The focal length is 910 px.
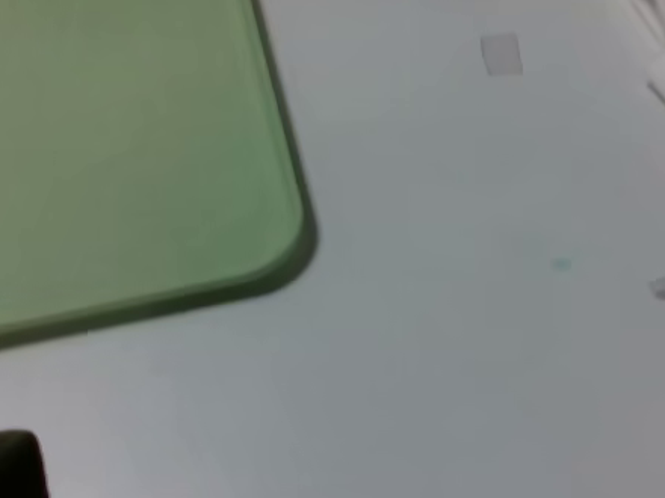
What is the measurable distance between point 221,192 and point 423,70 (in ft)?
0.420

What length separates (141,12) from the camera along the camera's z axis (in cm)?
49.5

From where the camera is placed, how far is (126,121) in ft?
1.507

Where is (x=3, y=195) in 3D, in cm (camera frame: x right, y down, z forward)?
(-15.2, -2.5, 43.9)

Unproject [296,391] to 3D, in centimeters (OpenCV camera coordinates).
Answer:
(-1.5, 6.1, 39.0)

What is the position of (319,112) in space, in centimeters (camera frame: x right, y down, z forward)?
(-0.6, -6.9, 46.8)

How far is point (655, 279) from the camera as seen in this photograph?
1.351 ft

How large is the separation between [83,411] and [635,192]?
271 millimetres

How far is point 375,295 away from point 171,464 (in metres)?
0.113

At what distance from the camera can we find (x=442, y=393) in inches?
15.24

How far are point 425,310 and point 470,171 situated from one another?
0.263ft

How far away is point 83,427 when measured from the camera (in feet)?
1.268

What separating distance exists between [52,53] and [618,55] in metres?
0.293

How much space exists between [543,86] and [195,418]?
24.3cm

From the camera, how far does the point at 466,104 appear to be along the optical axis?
0.467 meters

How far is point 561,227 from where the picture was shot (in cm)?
42.8

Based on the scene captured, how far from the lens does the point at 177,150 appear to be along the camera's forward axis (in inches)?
17.72

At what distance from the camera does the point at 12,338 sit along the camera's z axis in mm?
404
